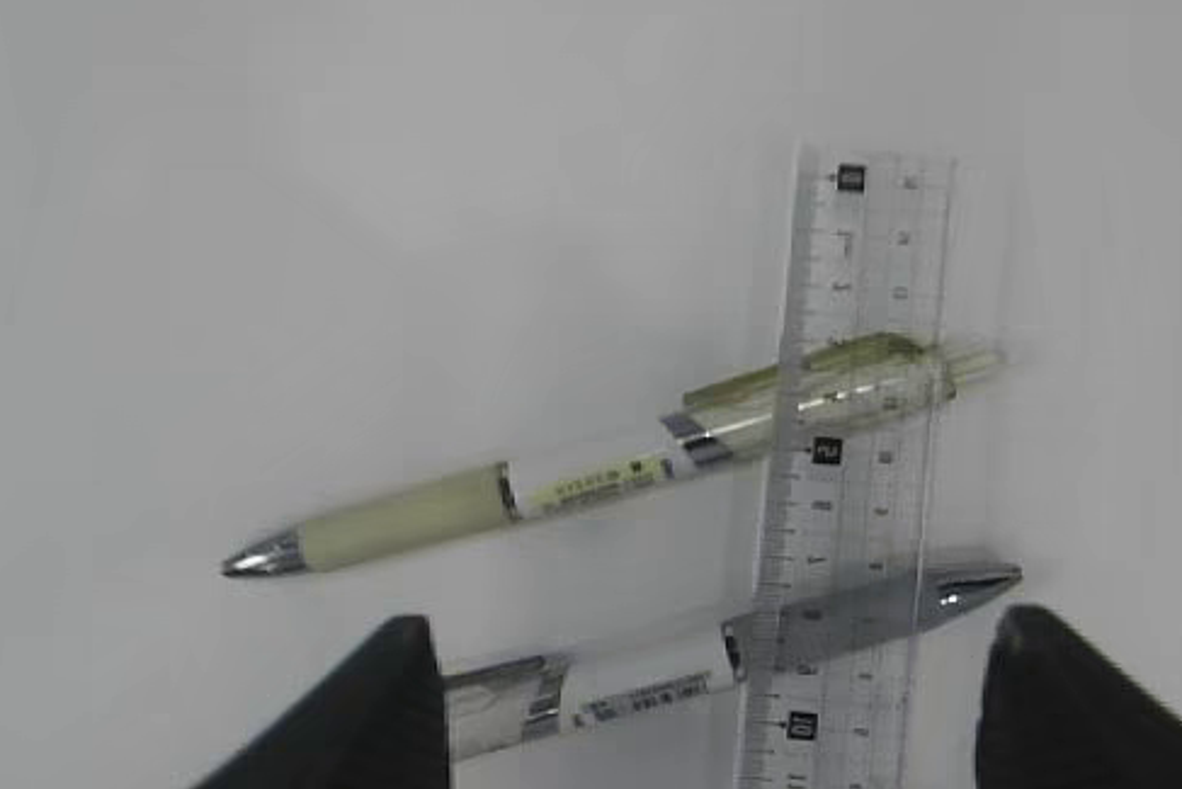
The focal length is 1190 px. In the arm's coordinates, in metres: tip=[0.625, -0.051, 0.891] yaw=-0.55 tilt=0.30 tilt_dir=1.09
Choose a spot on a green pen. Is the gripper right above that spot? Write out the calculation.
Green pen: pixel (605, 467)
Where the gripper would land: (709, 464)
Offset right in the image ≈ -0.019 m
Offset up in the image ≈ 0.000 m
Image right, in the arm's axes = (cos(yaw), sin(yaw)) = (cos(-0.55), sin(-0.55)) = (0.853, -0.523)
Image up, in the arm's axes = (-sin(yaw), cos(yaw)) = (0.523, 0.853)
Move = offset right × image right + offset up × image up = -0.019 × (0.853, -0.523) + 0.000 × (0.523, 0.853) = (-0.016, 0.010) m
Target = tip + move = (0.625, -0.051) + (-0.016, 0.010) = (0.609, -0.041) m
Distance to move = √((-0.016)² + 0.010²) = 0.019 m
Lined up (within 0.02 m)? 0.019 < 0.02, so yes
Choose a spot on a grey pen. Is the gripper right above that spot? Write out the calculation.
Grey pen: pixel (739, 646)
Where the gripper would land: (709, 464)
Offset right in the image ≈ 0.005 m
Offset up in the image ≈ -0.033 m
Image right, in the arm's axes = (cos(yaw), sin(yaw)) = (cos(-0.55), sin(-0.55)) = (0.853, -0.523)
Image up, in the arm's axes = (-sin(yaw), cos(yaw)) = (0.523, 0.853)
Move = offset right × image right + offset up × image up = 0.005 × (0.853, -0.523) + (-0.033) × (0.523, 0.853) = (-0.013, -0.031) m
Target = tip + move = (0.625, -0.051) + (-0.013, -0.031) = (0.612, -0.082) m
Distance to move = √((-0.013)² + (-0.031)²) = 0.034 m
Lined up (within 0.02 m)? 0.034 ≥ 0.02, so no
